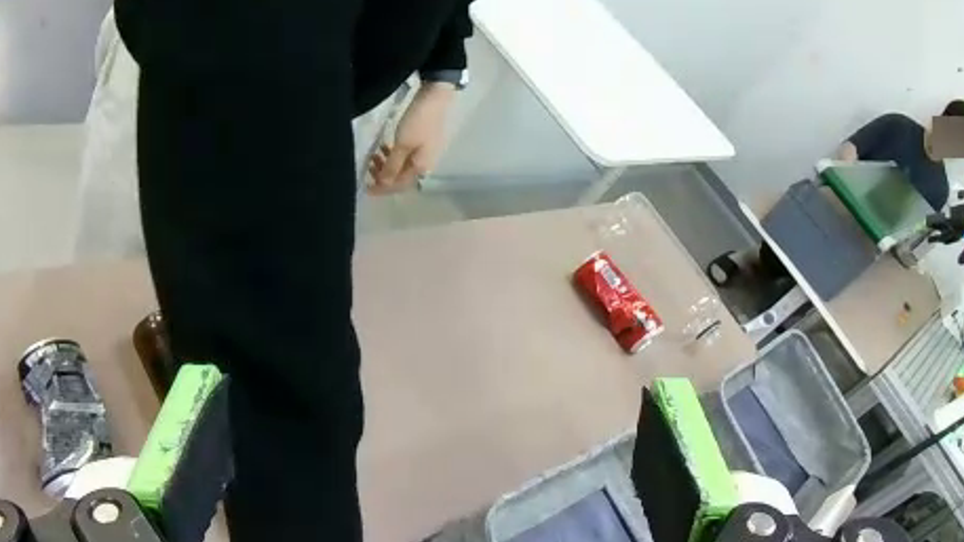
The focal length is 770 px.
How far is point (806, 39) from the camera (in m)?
3.07
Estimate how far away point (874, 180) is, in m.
2.05
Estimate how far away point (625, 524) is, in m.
0.69
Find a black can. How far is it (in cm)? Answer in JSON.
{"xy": [64, 389], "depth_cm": 49.0}
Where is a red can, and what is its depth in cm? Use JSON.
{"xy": [621, 302], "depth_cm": 89.3}
